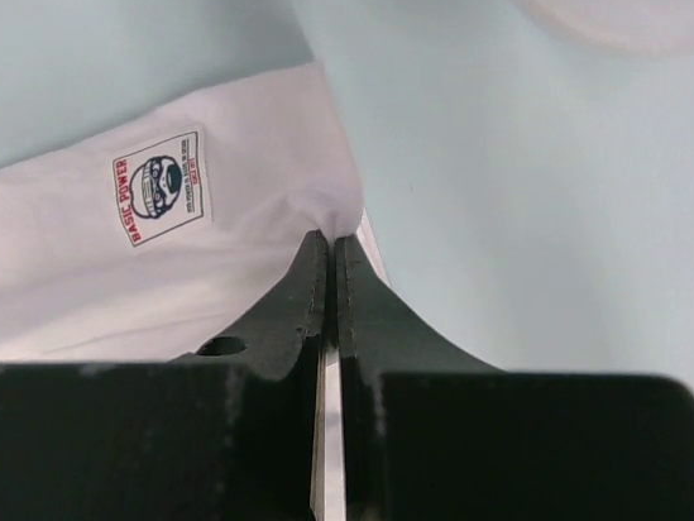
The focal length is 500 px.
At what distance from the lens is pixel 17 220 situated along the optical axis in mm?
191

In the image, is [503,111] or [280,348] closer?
[280,348]

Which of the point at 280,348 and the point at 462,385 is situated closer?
the point at 462,385

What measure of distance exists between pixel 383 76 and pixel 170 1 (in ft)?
0.287

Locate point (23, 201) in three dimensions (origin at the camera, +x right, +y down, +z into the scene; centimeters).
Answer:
(-12.9, -2.3, 19.1)

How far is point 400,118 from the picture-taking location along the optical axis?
0.191 m

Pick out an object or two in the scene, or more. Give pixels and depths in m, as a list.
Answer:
- small sewn label (162, 186): 0.189 m

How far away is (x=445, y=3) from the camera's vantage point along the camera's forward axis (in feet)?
0.604

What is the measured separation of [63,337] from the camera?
0.193 m

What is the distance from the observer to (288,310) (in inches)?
3.69

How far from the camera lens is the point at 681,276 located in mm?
205

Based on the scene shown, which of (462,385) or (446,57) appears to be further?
(446,57)

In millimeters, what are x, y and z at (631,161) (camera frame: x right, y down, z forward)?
(111, -39, 194)

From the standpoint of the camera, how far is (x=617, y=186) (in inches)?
7.72

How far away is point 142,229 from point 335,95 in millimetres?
93

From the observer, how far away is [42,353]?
0.647 ft

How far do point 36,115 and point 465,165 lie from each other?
0.570 feet

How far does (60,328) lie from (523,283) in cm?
18.9
